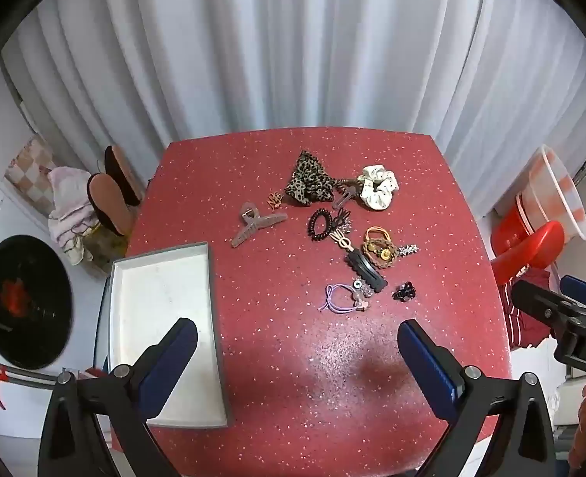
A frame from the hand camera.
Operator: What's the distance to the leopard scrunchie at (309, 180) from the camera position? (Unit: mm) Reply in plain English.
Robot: Around 438 mm.
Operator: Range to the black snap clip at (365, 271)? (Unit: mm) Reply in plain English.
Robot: That's 376 mm.
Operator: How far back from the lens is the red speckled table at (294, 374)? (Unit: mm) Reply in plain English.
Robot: 305 mm, roughly.
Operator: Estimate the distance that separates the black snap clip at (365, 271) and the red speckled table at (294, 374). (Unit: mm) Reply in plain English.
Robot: It comes to 197 mm.
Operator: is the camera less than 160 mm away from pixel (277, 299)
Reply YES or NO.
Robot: NO
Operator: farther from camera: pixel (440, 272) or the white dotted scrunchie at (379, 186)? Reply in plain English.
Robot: The white dotted scrunchie at (379, 186) sits farther back.
